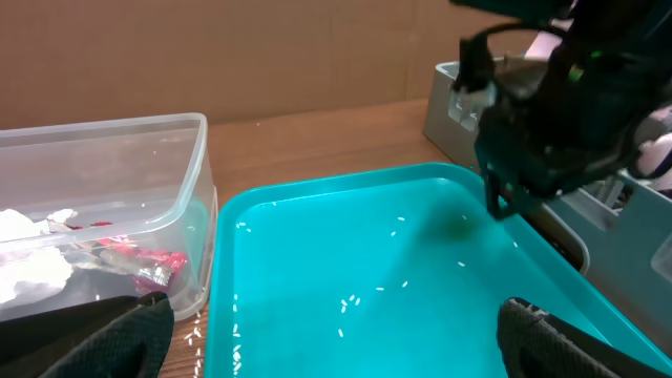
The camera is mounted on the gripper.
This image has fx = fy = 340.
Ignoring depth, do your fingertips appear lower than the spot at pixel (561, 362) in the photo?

No.

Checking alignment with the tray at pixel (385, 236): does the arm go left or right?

For the tray at pixel (385, 236), it's right.

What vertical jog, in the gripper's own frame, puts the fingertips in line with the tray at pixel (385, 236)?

Shift 0.121m down.

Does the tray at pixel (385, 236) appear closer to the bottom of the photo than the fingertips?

No.

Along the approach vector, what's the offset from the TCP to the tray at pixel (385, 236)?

Roughly 0.217m ahead of the tips.

